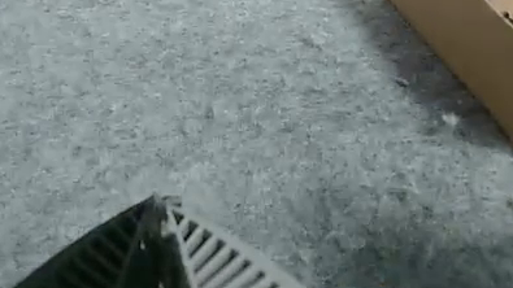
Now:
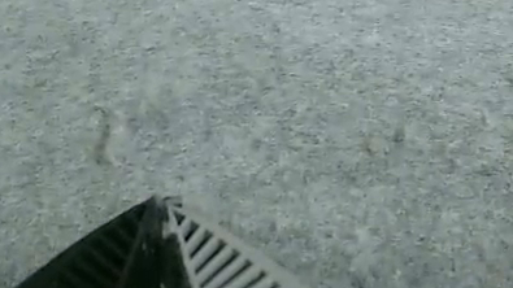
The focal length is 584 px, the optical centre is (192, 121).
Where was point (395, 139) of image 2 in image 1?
[206, 116]
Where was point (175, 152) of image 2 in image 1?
out of view
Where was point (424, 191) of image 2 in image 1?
[235, 160]
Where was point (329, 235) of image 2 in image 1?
hidden
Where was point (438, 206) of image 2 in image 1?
[249, 171]
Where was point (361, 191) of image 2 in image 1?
[180, 173]
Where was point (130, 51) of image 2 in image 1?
out of view
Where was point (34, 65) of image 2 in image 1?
out of view
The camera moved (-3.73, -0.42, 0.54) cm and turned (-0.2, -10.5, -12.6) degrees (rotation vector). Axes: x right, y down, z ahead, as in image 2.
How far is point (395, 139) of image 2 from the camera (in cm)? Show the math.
Match in image 1: (206, 116)
Lens distortion: small
With the camera's turn undone = (206, 116) rotated by (0.2, 10.5, 12.6) degrees = (315, 129)
Disparity in x = 315 - 395 = -80 px
Pixels from centre = 315 - 192 = 123 px
Depth = (focal length * move right - pixels from centre * move ahead) / disparity = (584 * (-3.73) - 123 * 0.54) / (-80) = (-2178.32 - 66.42) / (-80) = -2244.74 / (-80) = 28.1 cm
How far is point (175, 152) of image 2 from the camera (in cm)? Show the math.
Match in image 1: out of view, so can't triangulate
Depth by eye ~ 29.1 cm
